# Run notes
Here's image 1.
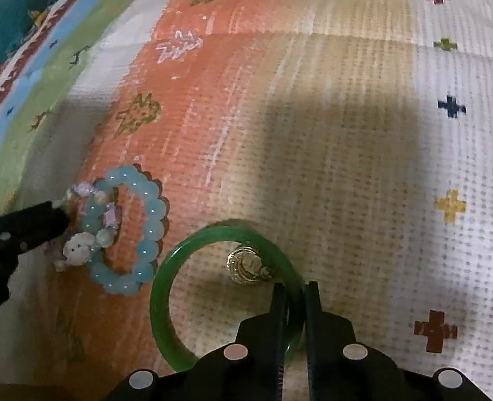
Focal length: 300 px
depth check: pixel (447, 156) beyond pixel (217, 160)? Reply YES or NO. NO.
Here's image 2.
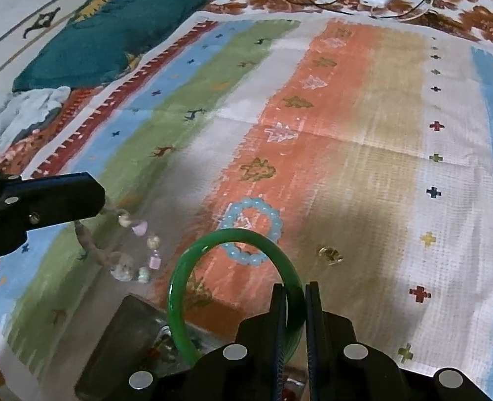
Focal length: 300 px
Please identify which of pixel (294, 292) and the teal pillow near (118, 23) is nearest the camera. Pixel (294, 292).
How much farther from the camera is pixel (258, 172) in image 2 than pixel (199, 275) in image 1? 8.0 in.
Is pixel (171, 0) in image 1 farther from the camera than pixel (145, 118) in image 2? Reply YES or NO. NO.
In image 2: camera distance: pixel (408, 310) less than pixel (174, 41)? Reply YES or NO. YES.
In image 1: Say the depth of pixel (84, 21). 12.6 in.
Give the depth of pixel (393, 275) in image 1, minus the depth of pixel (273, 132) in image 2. -10.5 in.
